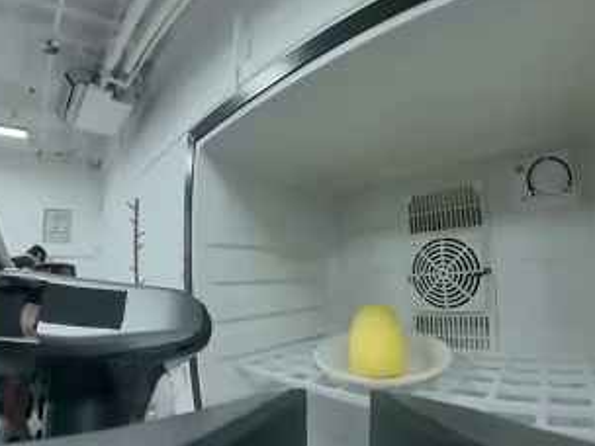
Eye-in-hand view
How far is the fan vent from me, looking through this camera?
Approximately 0.324 m.

How far is the corn from me, looking through this camera?
Approximately 0.210 m.

Quick check: width of the fan vent?
Approximately 0.081 m.

From the fan vent at pixel (447, 268), how far is the corn at pixel (378, 341)?
Approximately 0.155 m.

